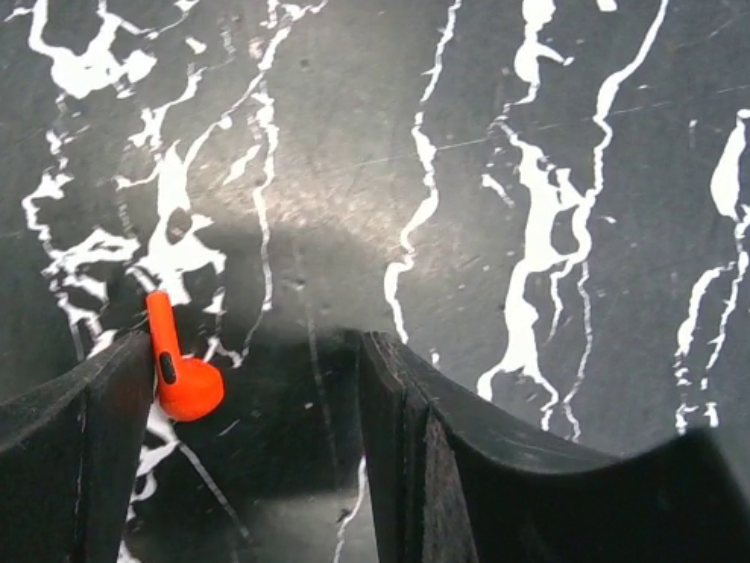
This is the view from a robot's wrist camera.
By how much, and which way, is the red earbud at x=190, y=384 off to the side of the gripper in centimetres?
Answer: 1.6 cm to the left.
